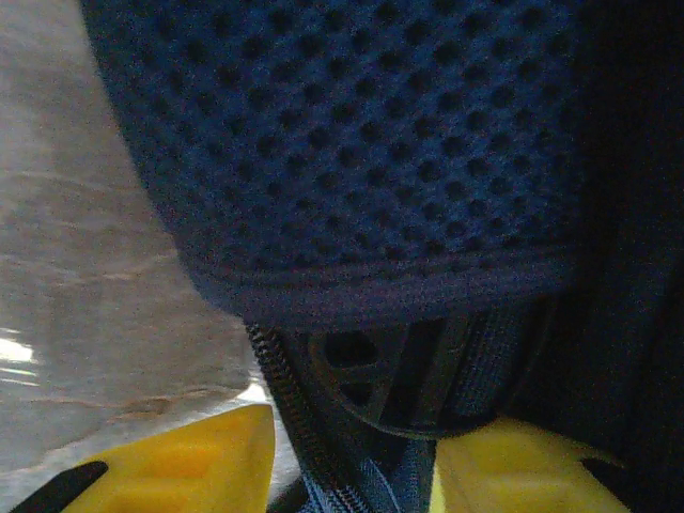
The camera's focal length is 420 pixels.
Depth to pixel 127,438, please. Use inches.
Pixel 127,438 sits about 3.7 inches away.

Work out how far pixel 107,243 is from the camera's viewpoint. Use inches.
Roughly 3.2 inches from the viewpoint.

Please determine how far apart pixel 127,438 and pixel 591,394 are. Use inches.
Straight line: 3.7 inches.

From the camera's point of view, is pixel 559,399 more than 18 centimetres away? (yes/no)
No

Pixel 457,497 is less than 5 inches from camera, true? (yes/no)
Yes

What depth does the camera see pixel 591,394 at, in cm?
Its depth is about 6.8 centimetres.

